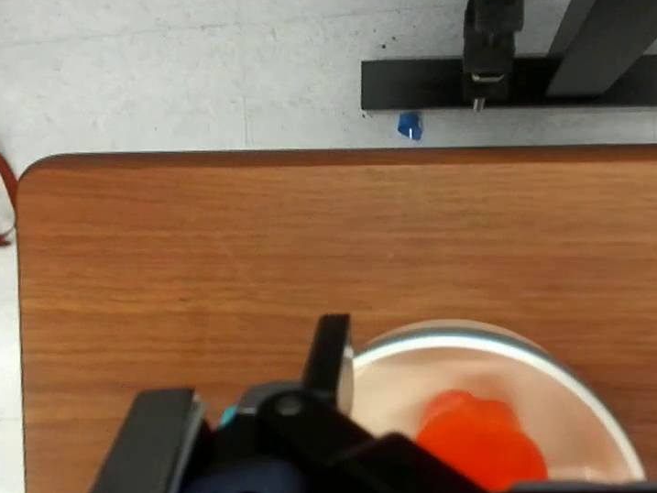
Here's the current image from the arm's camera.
What distance is the bowl located at <471, 343> from the camera at? In millimetres, please. Roughly is fine. Digits only.
198
Which is closer: the point at <650, 55>, the point at <136, 191>?
point at <136, 191>
Can you tell how far the point at <299, 193> is from the camera? In millimetres, please. Roughly is fine. Digits only.
274
Out of the point at <285, 75> and the point at <563, 384>, which is closer in?
point at <563, 384>
Which is the closer of the two, the point at <340, 63> or the point at <104, 327>?
point at <104, 327>
What's the spatial distance between the point at <299, 193> and the bowl located at <471, 343>? In millimetres, please. Roughly is fine. Digits only.
106
What is the true 3D distance from the point at <563, 384> to the point at <650, 55>? In millimetres, please. Roughly is fine. Digits only.
812
